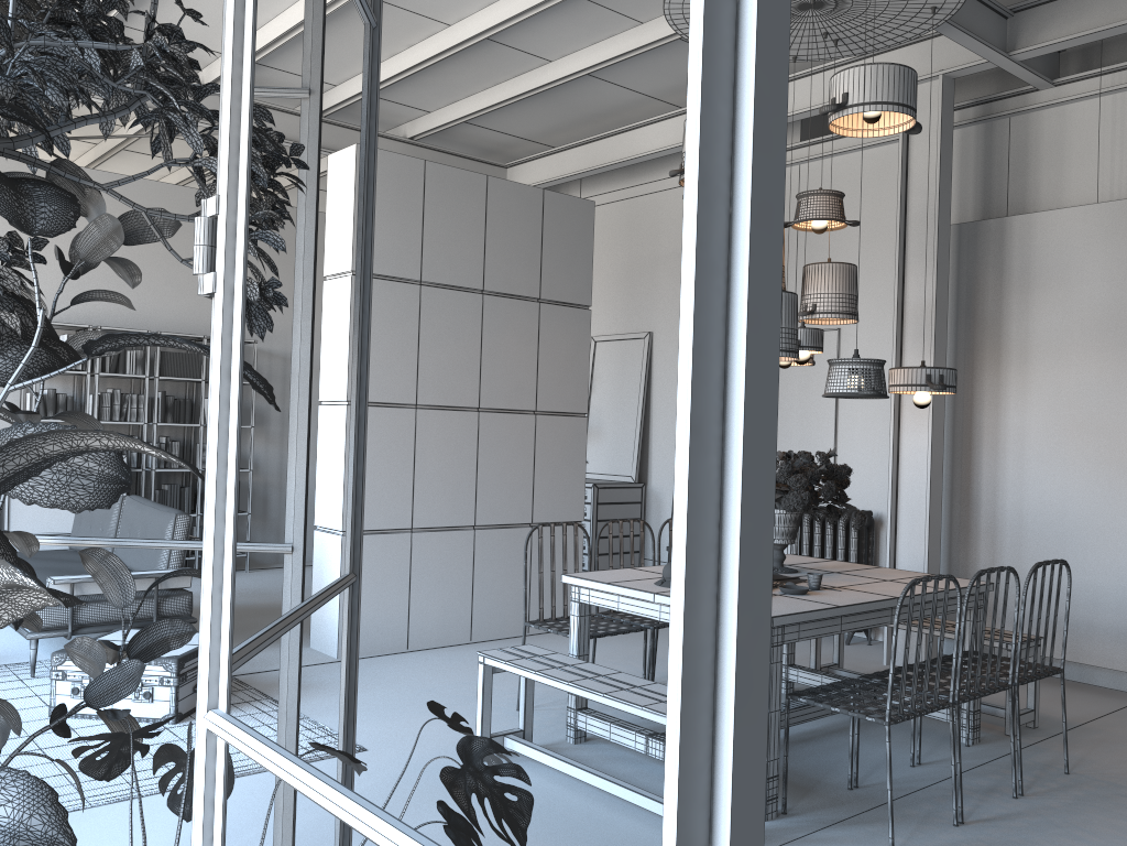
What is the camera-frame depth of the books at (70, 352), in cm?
860.5
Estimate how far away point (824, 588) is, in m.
4.459
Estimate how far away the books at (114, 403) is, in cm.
887.0
